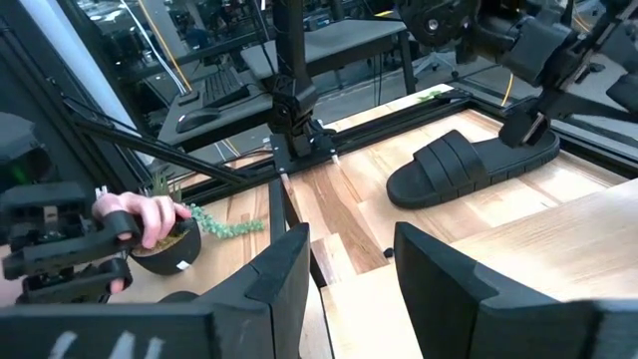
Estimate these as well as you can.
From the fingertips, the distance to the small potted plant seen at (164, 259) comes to 0.441 m.
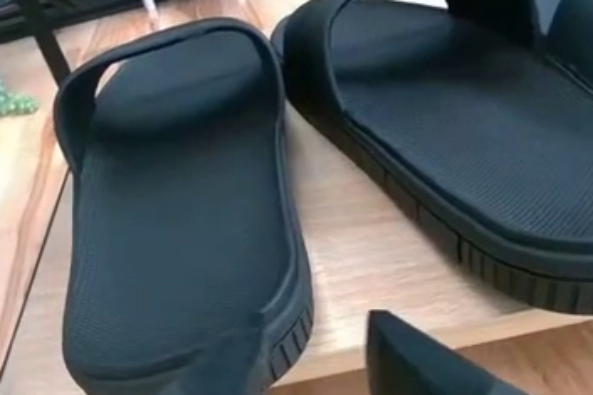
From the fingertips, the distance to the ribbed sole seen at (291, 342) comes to 0.047 m.
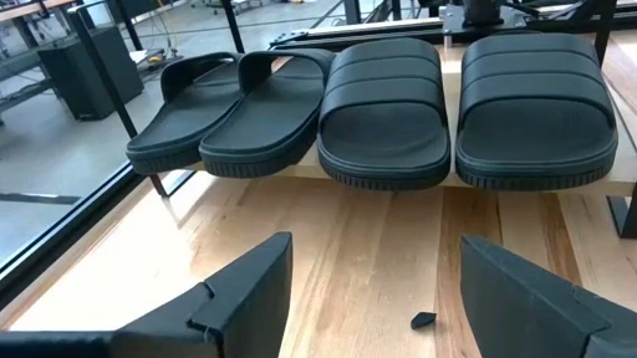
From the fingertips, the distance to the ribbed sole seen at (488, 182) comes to 0.155 m.
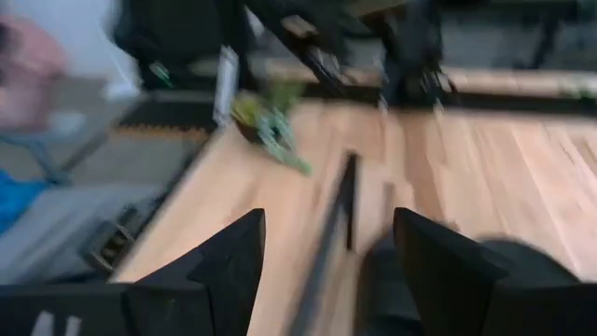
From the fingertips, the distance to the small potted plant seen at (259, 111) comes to 0.429 m.
